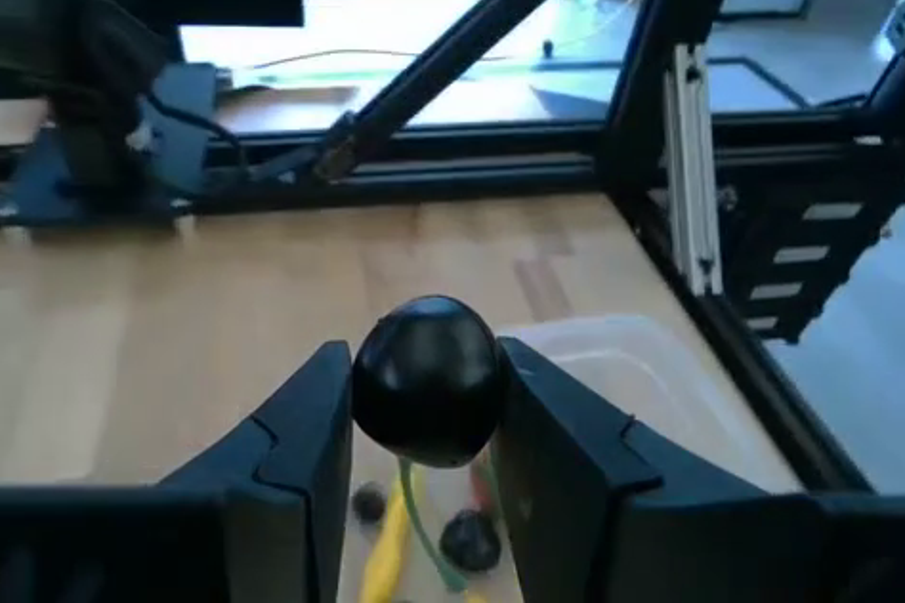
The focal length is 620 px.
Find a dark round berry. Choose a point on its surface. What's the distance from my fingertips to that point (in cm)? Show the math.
Where the fingertips would meet: at (424, 373), depth ≈ 11.0 cm
Dark round berry: at (468, 544), depth ≈ 25.9 cm
Forward = object depth - fingertip depth = 25.9 - 11.0 = 14.9 cm
Right of the fingertips ≈ 3.3 cm
Down from the fingertips ≈ 9.9 cm
Distance = √(forward² + right² + down²) = √(14.9² + 3.3² + 9.9²) = 18.2 cm
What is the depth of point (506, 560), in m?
0.269
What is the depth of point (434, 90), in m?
0.396
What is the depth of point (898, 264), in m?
1.240
